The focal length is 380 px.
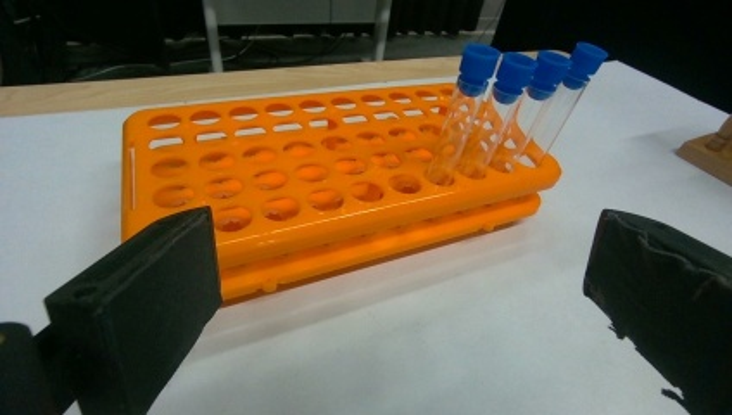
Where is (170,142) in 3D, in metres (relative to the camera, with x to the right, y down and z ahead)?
(-0.112, -0.037, 0.213)

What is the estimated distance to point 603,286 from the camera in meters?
0.080

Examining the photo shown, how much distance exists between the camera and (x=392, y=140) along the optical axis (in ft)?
0.769

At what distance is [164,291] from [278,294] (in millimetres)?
136

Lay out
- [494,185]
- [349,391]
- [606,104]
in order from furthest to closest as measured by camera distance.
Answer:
[606,104] > [494,185] > [349,391]

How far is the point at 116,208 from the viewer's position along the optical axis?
0.229 meters

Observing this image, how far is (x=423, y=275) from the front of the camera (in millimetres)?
220

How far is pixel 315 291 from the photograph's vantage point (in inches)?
8.01

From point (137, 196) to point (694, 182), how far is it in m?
0.434

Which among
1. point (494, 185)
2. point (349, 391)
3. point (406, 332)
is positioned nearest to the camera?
point (349, 391)

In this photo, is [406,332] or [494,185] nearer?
[406,332]

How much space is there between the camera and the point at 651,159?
1.164ft

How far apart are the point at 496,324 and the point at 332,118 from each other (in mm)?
158

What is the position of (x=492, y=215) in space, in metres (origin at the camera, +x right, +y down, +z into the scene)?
(0.079, 0.004, 0.233)

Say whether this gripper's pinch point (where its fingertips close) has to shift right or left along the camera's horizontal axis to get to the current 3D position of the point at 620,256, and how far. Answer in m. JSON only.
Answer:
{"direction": "right", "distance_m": 0.042}

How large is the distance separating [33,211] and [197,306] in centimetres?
21.5

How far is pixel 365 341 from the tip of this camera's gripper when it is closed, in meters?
0.094

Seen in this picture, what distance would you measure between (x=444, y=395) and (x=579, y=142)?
29.8cm

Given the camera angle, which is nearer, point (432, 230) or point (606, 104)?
point (432, 230)

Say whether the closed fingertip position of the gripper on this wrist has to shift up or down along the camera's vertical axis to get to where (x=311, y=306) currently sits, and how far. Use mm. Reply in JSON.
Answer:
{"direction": "down", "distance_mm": 44}

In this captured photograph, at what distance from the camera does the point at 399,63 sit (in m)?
0.503

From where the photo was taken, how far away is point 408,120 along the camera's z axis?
0.835ft

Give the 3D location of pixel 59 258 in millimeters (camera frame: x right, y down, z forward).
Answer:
(-164, 27, 199)

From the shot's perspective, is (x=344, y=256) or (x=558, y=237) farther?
(x=558, y=237)

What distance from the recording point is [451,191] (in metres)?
0.204

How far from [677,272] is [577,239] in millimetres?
218

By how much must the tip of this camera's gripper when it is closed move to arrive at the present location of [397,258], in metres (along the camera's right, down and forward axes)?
(0.010, 0.023, 0.114)
